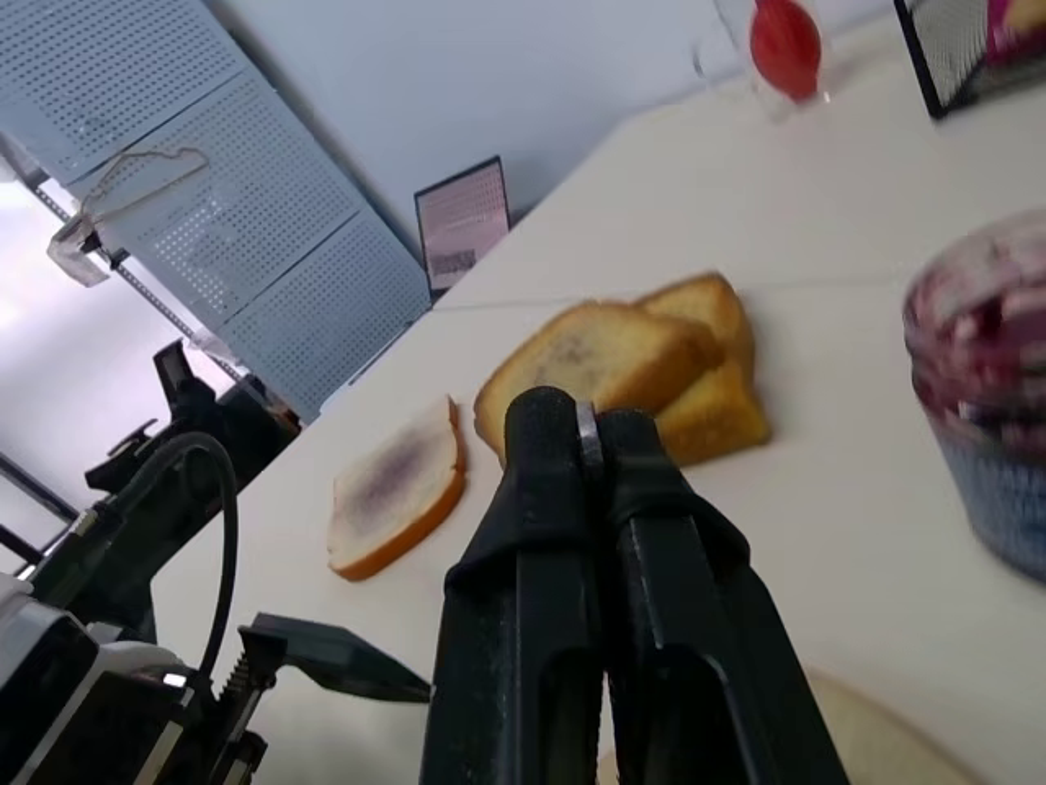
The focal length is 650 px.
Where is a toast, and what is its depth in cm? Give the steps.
Location: (401, 489)
Opposite edges: (328, 546), (462, 446)
Span in the image = √((462 − 328)² + (546 − 446)²) = 167 px
Actual span ≈ 10.1 cm
Depth = focal length × actual span ÷ span in the image = 650 × 10.1 ÷ 167 = 39.3 cm
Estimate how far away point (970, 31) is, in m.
0.356
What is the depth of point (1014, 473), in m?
0.142
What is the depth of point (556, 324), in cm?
38.3
